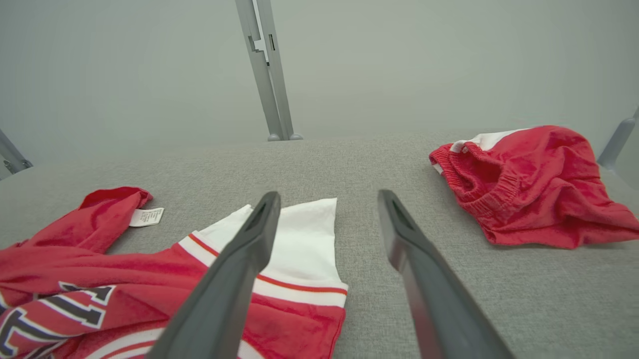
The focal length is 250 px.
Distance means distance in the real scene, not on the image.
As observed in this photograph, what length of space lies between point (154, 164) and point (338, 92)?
0.449 m

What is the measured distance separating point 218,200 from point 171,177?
111 mm

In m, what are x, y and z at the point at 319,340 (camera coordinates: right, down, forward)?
(-0.002, 0.101, 0.155)

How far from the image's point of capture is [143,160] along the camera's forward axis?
41.0cm

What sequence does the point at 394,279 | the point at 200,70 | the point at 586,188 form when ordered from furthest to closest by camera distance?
1. the point at 200,70
2. the point at 586,188
3. the point at 394,279

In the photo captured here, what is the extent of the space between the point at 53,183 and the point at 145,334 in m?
0.402

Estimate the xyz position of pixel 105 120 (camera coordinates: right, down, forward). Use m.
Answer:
(-0.688, -0.192, 0.753)

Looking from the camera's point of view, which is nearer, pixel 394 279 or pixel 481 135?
pixel 394 279

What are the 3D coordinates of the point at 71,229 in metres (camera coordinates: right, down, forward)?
(-0.252, 0.048, 0.236)

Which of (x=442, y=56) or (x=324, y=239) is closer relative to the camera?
(x=324, y=239)

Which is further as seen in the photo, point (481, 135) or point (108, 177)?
point (108, 177)

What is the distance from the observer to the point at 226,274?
6.8 cm

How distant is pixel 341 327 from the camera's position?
0.158 m

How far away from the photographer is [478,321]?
0.192 ft

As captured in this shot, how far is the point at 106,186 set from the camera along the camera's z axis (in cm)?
35.0

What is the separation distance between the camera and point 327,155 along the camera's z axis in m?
0.363

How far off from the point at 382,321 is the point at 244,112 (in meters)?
0.663

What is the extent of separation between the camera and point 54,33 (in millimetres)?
598

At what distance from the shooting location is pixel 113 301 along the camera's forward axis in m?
0.153

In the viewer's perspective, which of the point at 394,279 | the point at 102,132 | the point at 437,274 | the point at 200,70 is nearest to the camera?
the point at 437,274

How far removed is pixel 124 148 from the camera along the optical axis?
0.809 m

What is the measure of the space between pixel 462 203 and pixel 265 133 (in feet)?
2.017

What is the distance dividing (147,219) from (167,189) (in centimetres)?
6.1
